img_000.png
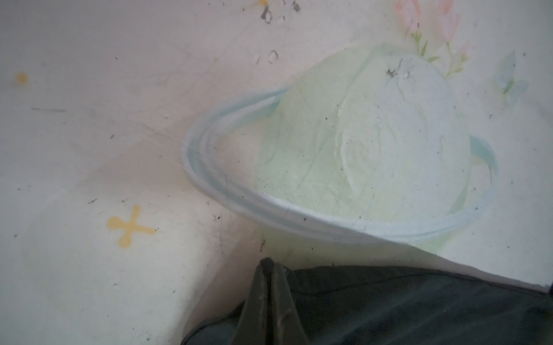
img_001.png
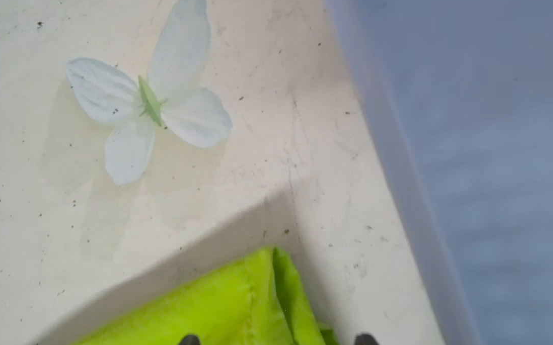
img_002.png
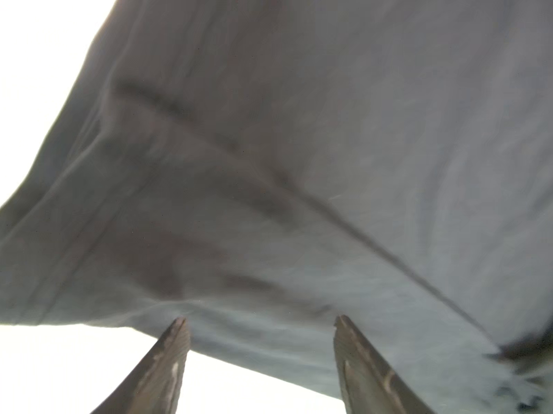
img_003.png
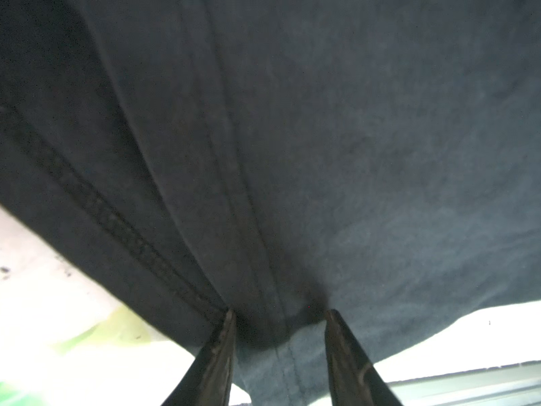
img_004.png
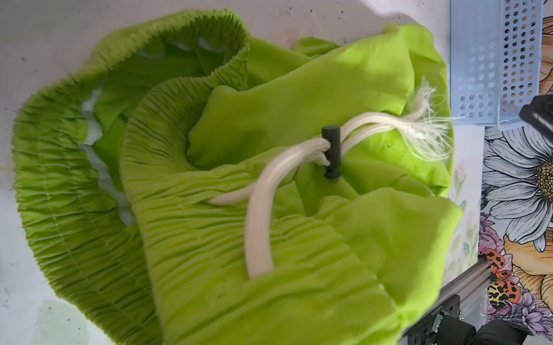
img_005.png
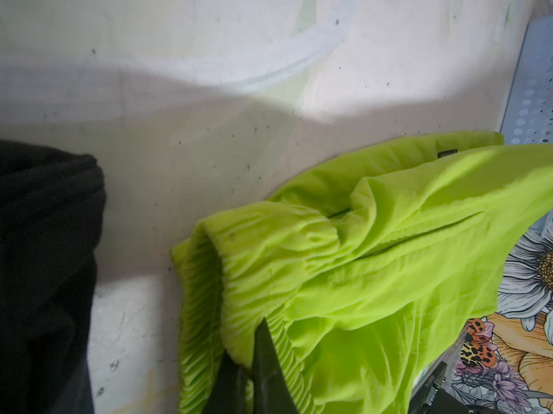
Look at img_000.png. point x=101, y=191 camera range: 10.5 cm
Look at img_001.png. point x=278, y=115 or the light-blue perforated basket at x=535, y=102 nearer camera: the light-blue perforated basket at x=535, y=102
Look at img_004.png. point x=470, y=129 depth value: 57.6 cm
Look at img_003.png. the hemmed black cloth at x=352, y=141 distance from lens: 7.5 cm
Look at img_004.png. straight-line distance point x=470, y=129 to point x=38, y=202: 69.8 cm
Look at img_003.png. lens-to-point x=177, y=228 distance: 8.1 cm
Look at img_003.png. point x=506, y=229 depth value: 9.8 cm
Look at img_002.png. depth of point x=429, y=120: 15.9 cm
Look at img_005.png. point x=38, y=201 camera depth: 5.5 cm
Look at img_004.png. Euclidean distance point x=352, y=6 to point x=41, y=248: 37.9 cm
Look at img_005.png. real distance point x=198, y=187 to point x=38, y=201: 5.6 cm
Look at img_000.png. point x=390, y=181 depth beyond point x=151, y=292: 3.7 cm
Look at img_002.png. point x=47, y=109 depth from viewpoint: 8.4 cm
